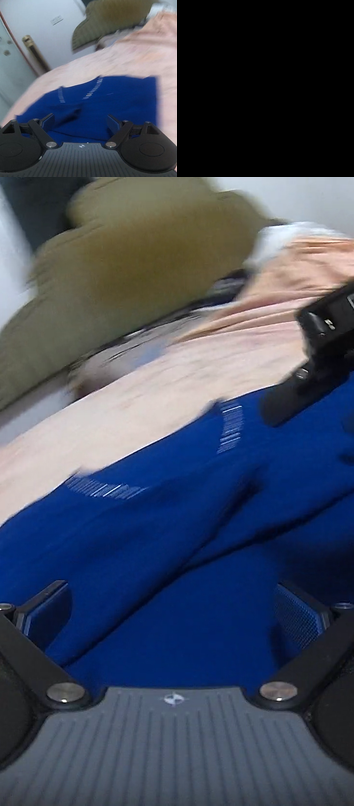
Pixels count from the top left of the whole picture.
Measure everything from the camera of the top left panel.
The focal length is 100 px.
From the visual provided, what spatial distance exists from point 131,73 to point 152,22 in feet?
1.84

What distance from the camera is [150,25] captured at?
1.624 feet

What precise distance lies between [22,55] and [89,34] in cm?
110.5

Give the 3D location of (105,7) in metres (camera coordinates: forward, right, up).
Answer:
(1.041, 0.257, 1.105)

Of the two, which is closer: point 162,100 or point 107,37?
point 162,100

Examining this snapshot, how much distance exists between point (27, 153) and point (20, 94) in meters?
1.34

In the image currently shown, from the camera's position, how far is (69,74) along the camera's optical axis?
508mm

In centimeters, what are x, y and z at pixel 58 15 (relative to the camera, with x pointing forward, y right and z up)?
(111.9, -40.4, 104.8)

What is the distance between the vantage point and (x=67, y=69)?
0.60 m

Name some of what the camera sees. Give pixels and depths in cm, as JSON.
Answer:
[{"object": "blue garment", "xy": [109, 98], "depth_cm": 24.0}, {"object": "green cloth", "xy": [109, 20], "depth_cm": 114.8}, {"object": "pink sheet", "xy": [143, 54], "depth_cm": 33.4}]

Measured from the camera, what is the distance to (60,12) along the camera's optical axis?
3.612ft

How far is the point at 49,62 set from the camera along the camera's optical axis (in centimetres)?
148.6

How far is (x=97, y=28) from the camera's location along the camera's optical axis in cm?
121.6

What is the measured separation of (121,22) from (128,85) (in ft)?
4.44

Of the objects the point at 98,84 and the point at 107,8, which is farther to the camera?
the point at 107,8

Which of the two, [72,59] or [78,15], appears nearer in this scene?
[78,15]

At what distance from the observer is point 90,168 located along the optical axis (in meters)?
0.04

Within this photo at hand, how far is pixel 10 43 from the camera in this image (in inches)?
42.84
